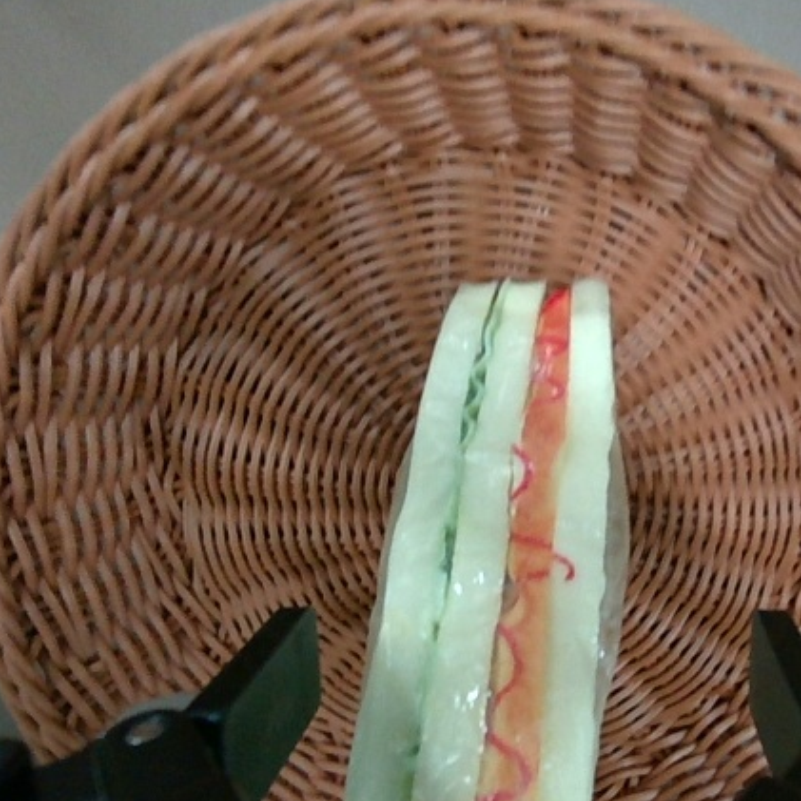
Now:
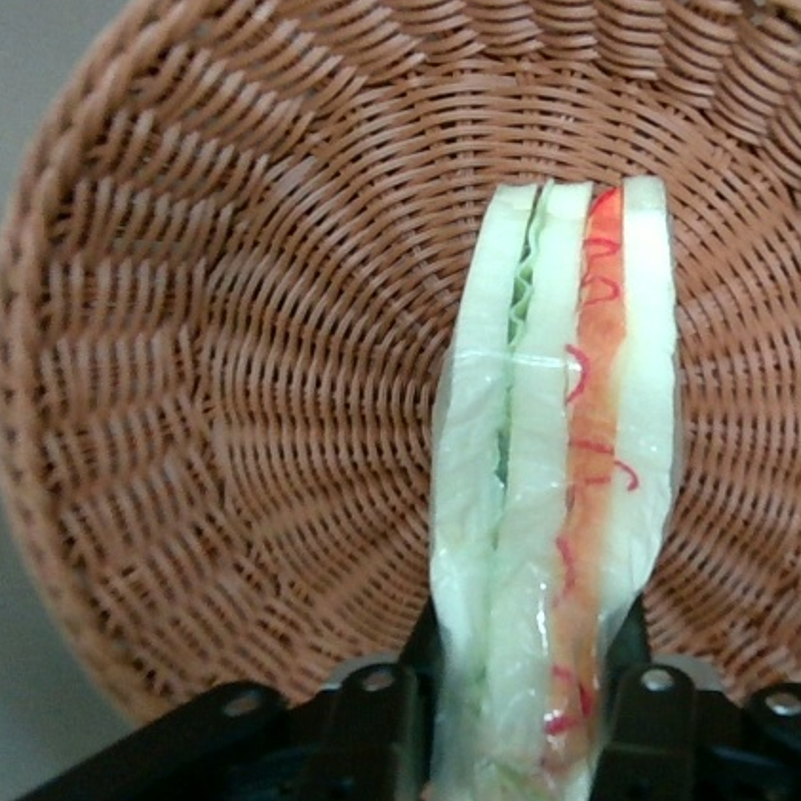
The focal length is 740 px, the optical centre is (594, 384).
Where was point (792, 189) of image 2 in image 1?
[762, 281]
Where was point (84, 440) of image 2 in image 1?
[49, 528]
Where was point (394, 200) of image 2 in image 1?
[371, 287]
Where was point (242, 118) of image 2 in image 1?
[219, 208]
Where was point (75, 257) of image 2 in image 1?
[44, 347]
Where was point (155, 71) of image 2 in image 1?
[132, 168]
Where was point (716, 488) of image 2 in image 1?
[687, 569]
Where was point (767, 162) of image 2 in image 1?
[738, 255]
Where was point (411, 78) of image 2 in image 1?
[389, 168]
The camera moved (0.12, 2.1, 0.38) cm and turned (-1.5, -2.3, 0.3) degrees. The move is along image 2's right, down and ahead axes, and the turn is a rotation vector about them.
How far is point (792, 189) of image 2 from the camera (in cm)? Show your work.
In image 1: (762, 281)
Lens distortion: small
Without the rotation = (762, 281) rotated by (1.5, 2.3, -0.3) degrees = (794, 259)
Disparity in y = 259 - 189 = 70 px
Pixels from centre = 259 - 384 = -125 px
Depth = (focal length × move down - pixels from centre × move ahead) / disparity = (740 × 2.1 - (-125) × 0.38) / 70 = (1554 - (-47.5)) / 70 = 1601.5 / 70 = 22.9 cm
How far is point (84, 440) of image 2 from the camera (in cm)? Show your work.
In image 1: (49, 528)
Lens distortion: small
Without the rotation = (49, 528) rotated by (1.5, 2.3, -0.3) degrees = (97, 507)
Disparity in y = 507 - 440 = 67 px
Pixels from centre = 507 - 384 = 123 px
Depth = (focal length × move down - pixels from centre × move ahead) / disparity = (740 × 2.1 - 123 × 0.38) / 67 = (1554 - 46.74) / 67 = 1507.26 / 67 = 22.5 cm
